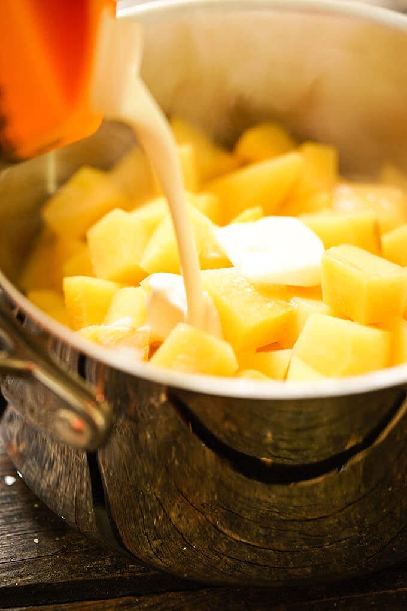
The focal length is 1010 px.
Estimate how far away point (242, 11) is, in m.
0.424
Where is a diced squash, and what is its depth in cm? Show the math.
Pixel: (342, 347)
Edge pixels: (295, 342), (389, 352)
Apparent size = √((389 − 295)² + (352 − 342)²) = 95 px
True size ≈ 3.2 cm
Depth = focal length × true size / apparent size = 1010 × 3.2 / 95 = 34.0 cm
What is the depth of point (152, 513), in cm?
32.0
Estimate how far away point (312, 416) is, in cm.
28.4
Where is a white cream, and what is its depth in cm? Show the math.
Pixel: (273, 250)
Edge pixels: (217, 237), (319, 263)
Apparent size = √((319 − 217)² + (263 − 237)²) = 105 px
True size ≈ 4.1 cm
Depth = focal length × true size / apparent size = 1010 × 4.1 / 105 = 39.4 cm
